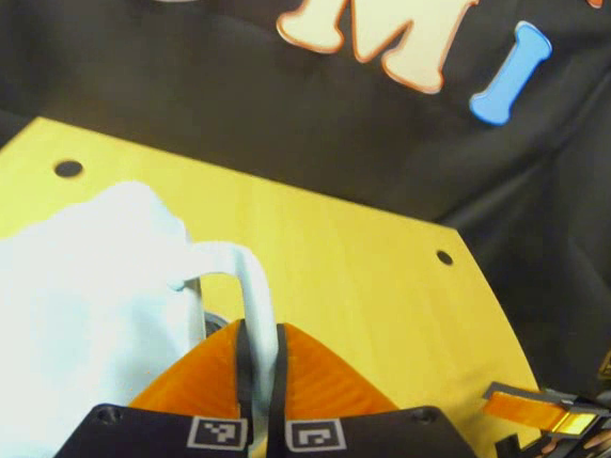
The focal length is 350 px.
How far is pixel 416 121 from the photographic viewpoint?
0.655 meters

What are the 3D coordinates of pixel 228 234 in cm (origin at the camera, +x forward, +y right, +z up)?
(55.0, -12.6, -1.1)

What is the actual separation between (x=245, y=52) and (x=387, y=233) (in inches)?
20.09

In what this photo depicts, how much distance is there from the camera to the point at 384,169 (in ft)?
2.474

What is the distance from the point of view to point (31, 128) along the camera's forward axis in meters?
0.498

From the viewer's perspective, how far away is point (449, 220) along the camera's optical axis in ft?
3.070

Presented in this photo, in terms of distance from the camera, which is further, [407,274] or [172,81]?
[407,274]

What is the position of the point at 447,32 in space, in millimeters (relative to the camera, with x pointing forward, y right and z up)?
(504, 283, 403)

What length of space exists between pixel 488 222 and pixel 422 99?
1.714 ft

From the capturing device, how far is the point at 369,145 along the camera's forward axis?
2.278 ft

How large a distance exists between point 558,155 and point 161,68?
101.5 cm

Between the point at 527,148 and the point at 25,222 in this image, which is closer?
the point at 25,222

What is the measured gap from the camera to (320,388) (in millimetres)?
99

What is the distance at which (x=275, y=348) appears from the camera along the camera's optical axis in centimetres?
12.5

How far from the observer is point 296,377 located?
0.105 metres

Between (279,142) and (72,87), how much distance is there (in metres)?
0.441

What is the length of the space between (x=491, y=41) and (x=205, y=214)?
0.693 m

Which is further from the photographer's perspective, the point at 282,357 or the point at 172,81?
the point at 172,81

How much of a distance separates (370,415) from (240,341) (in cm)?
6.5

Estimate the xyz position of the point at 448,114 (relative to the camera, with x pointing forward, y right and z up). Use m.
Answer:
(0.654, 0.315, 0.266)

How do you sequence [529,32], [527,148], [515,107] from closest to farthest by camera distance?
[529,32] → [515,107] → [527,148]

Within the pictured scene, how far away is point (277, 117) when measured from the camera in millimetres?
612

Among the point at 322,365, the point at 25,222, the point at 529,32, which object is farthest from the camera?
the point at 529,32
